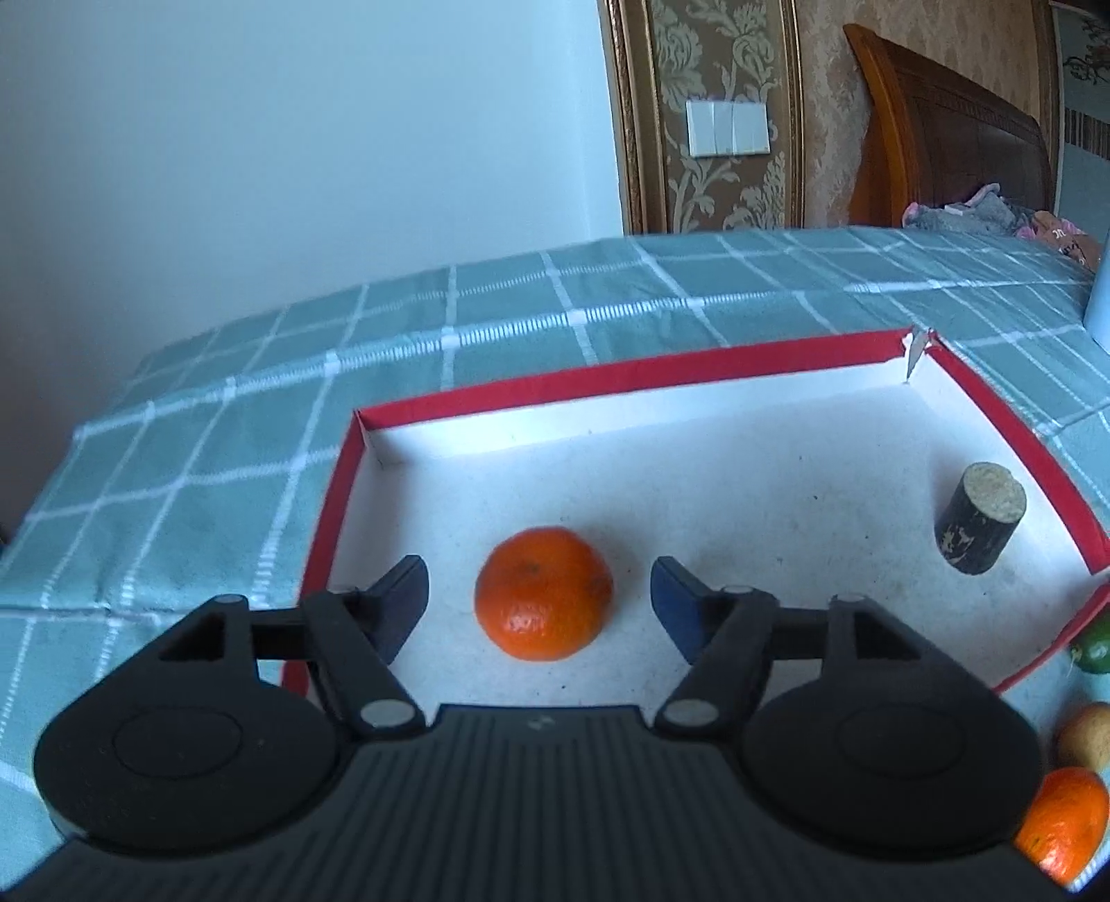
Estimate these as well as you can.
What's the actual width across the small orange? [cm]
=> My estimate is 4.4 cm.
How far are the red-rimmed tray at x=625, y=372 and the dark cork-topped cylinder at x=980, y=517 from each other? [cm]
=> Roughly 17.5 cm in a straight line.
Between the red-rimmed tray and the small orange, which is at greater depth?
=> The red-rimmed tray is more distant.
Depth to the dark cork-topped cylinder, please. [cm]
=> 14.2 cm, roughly.
